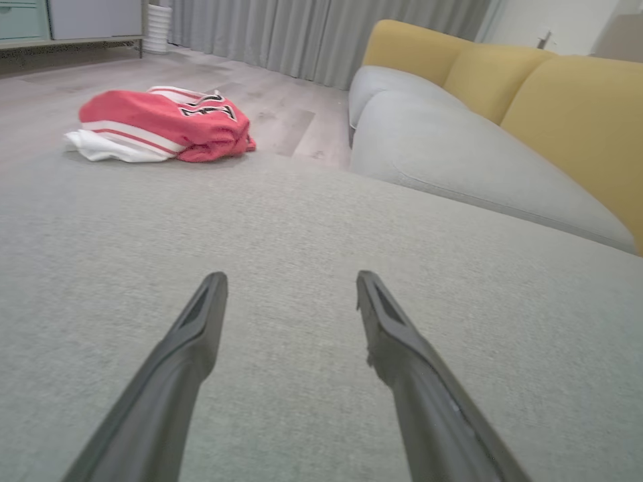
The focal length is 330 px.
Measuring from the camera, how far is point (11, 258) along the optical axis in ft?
0.635

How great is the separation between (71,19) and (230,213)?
7.747 ft

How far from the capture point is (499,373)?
0.217 m

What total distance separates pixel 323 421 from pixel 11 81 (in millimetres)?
2223

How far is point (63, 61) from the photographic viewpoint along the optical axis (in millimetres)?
1969

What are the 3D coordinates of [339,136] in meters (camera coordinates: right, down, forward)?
(0.105, -0.635, 2.034)

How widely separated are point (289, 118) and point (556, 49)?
5.001 ft

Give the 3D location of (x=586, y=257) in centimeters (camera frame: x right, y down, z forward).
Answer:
(31.1, 2.0, 40.3)

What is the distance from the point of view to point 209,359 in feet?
0.266

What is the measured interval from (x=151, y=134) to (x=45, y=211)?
0.140 m

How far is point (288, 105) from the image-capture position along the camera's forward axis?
236.7 cm

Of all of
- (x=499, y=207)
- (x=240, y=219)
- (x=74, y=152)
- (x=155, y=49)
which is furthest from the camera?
(x=155, y=49)

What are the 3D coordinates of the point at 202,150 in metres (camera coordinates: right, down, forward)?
(-0.137, -0.105, 0.371)

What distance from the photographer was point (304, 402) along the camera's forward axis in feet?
0.565

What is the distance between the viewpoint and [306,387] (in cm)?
17.8

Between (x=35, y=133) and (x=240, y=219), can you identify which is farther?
(x=35, y=133)

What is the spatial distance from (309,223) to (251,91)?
2.473 meters

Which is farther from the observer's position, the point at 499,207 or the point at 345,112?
the point at 345,112

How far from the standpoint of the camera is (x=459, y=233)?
1.200 feet

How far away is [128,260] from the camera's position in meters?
0.216

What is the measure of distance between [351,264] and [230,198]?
0.443 ft

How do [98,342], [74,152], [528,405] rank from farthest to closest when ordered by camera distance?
[74,152], [528,405], [98,342]

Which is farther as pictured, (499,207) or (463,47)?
(463,47)
